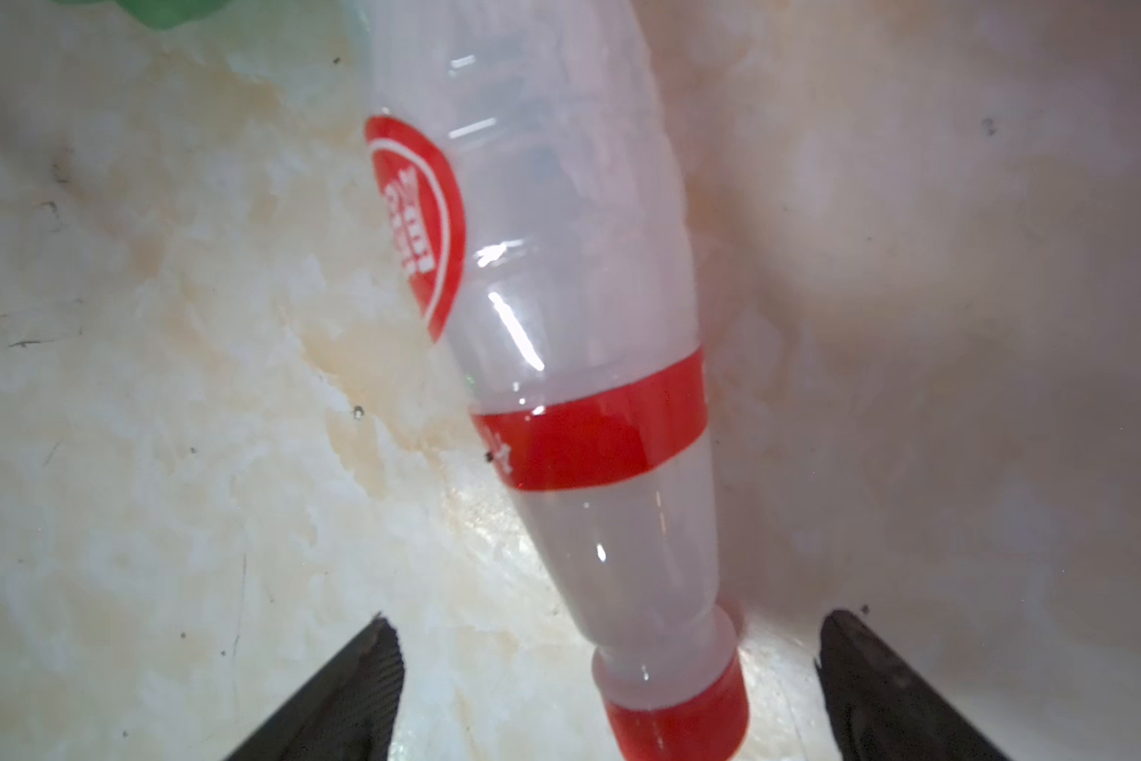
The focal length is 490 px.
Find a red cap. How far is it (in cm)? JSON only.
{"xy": [679, 743], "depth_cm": 9.3}
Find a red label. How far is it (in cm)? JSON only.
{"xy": [416, 179], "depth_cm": 7.7}
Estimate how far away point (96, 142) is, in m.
0.17
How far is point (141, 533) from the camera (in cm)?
16.8
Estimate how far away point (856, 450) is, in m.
0.11
